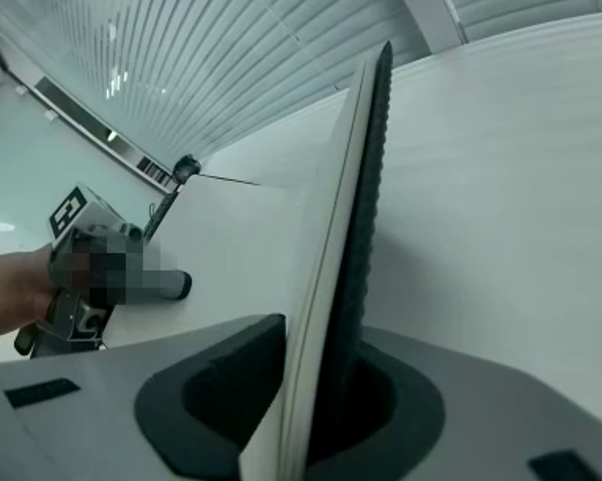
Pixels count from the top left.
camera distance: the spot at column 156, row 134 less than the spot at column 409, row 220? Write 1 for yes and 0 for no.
0

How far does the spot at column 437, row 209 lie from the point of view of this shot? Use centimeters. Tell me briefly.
Estimated at 13.1cm.

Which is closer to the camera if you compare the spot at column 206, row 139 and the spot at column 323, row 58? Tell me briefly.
The spot at column 323, row 58.

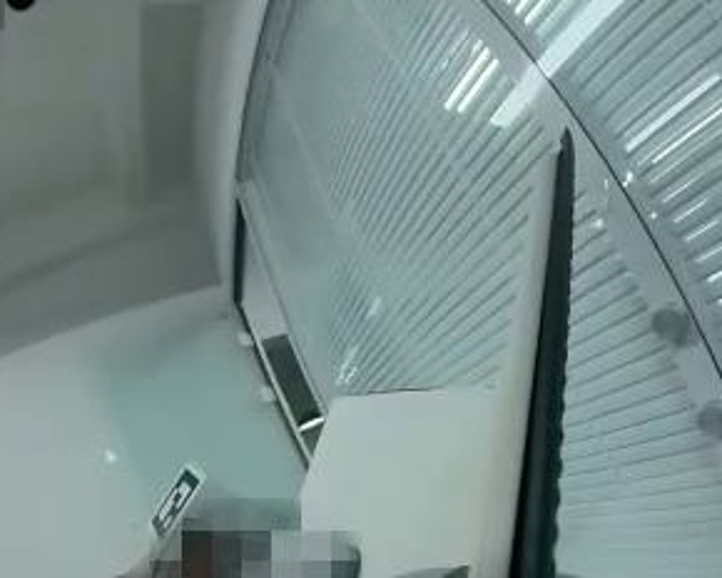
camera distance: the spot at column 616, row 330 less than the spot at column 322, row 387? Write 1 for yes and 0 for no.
1

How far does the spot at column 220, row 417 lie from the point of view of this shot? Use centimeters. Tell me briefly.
Estimated at 207.4cm.

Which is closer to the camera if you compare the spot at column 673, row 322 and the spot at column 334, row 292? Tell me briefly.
The spot at column 673, row 322.

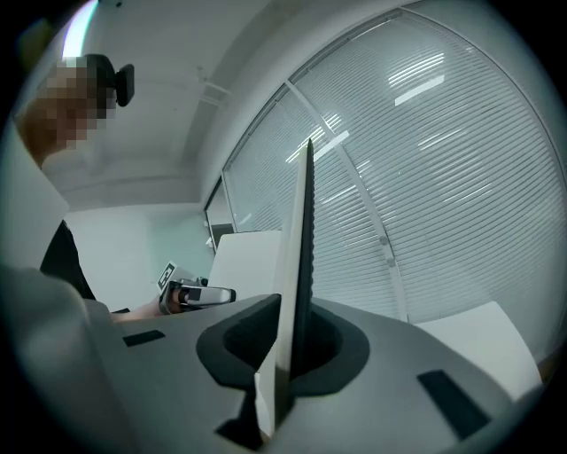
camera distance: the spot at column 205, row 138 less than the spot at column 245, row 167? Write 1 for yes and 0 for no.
0

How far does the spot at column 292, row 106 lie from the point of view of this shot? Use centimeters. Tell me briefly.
Estimated at 77.1cm.

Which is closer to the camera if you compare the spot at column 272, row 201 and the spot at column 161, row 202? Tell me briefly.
The spot at column 272, row 201.

